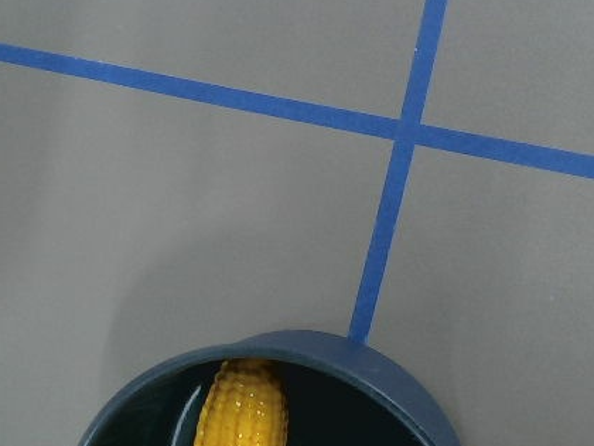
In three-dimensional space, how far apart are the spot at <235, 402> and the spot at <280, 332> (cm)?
About 4.4 cm.
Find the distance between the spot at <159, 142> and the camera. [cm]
The depth is 35.1 cm.
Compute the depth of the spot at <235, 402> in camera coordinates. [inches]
Maybe 11.8 in.
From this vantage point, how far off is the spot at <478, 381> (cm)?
Approximately 31.0 cm.
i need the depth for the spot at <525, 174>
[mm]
I'd estimate 306 mm.
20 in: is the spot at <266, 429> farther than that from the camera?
no
